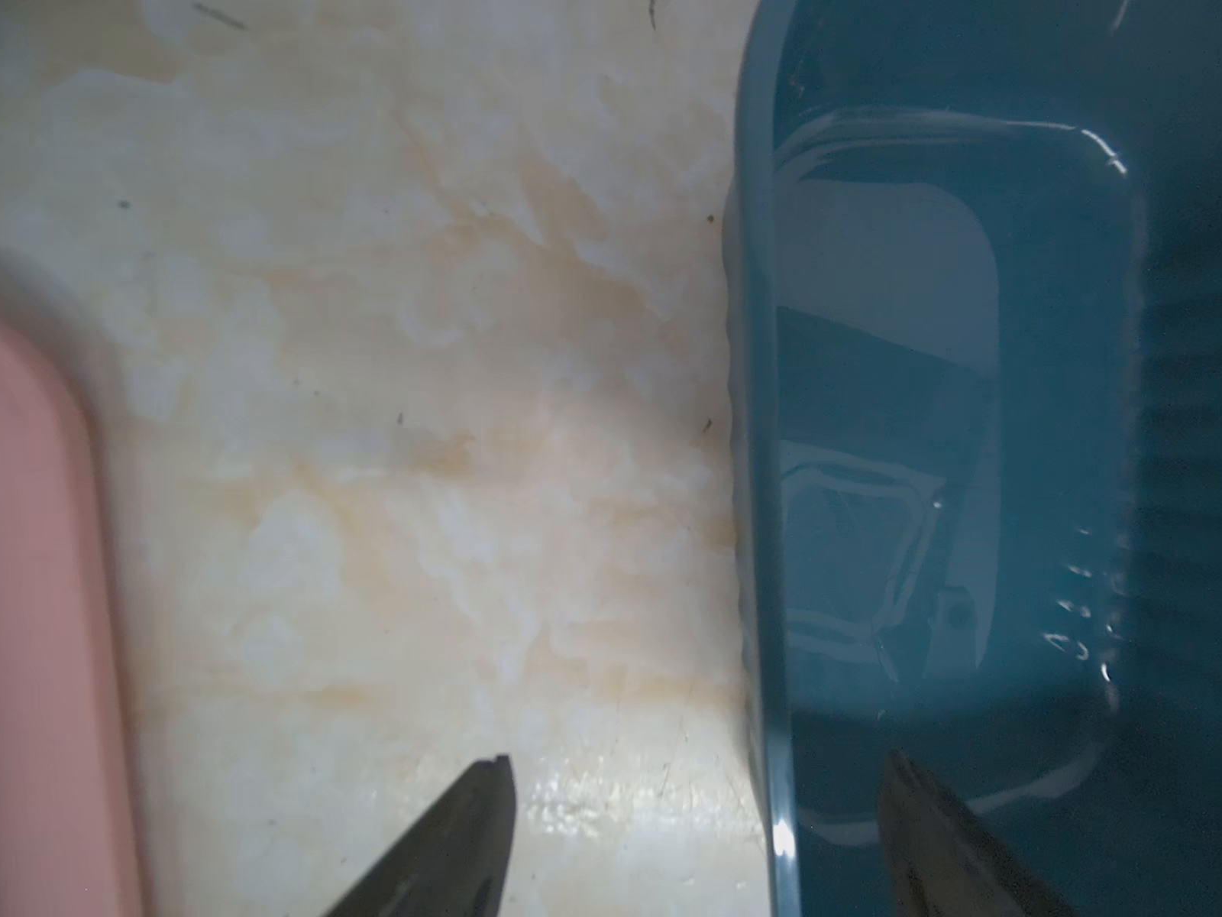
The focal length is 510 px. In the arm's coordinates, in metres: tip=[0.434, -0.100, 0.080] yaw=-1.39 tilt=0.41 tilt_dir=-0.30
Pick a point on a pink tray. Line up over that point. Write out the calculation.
Pink tray: pixel (71, 832)
Going straight down, the gripper lands at: (637, 630)
Error right in the image: about -0.151 m
Error up in the image: about -0.041 m
Image right, in the arm's axes = (cos(yaw), sin(yaw)) = (cos(-1.39), sin(-1.39)) = (0.180, -0.984)
Image up, in the arm's axes = (-sin(yaw), cos(yaw)) = (0.984, 0.180)
Move = error right * image right + error up * image up = -0.151 * (0.180, -0.984) + (-0.041) * (0.984, 0.180) = (-0.068, 0.141) m
Target = tip + move = (0.434, -0.100) + (-0.068, 0.141) = (0.366, 0.041) m
Length of the move = sqrt((-0.068)^2 + 0.141^2) = 0.157 m
Lined up already (within 0.02 m)? 0.157 >= 0.02, so no
